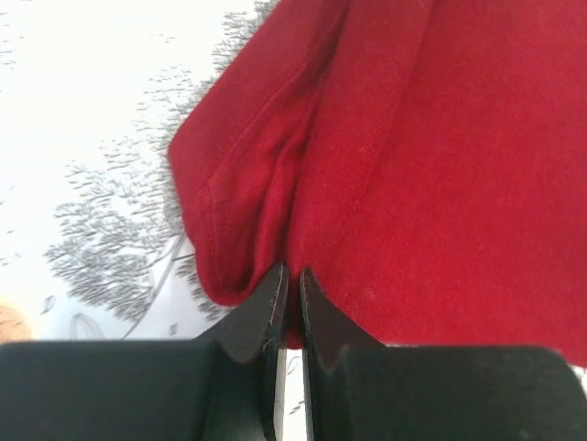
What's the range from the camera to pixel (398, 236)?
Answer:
It's about 16.7 centimeters away.
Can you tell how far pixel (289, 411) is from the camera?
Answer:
Maybe 16.7 centimeters.
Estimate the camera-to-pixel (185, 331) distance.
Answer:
It's 14.5 centimeters away.
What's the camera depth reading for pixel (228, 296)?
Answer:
Approximately 14.2 centimeters.
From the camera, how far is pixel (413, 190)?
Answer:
Approximately 17.3 centimeters.
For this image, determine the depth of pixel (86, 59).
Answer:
It's roughly 12.4 centimeters from the lens.
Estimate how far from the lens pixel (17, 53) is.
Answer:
11.6 centimeters from the camera.
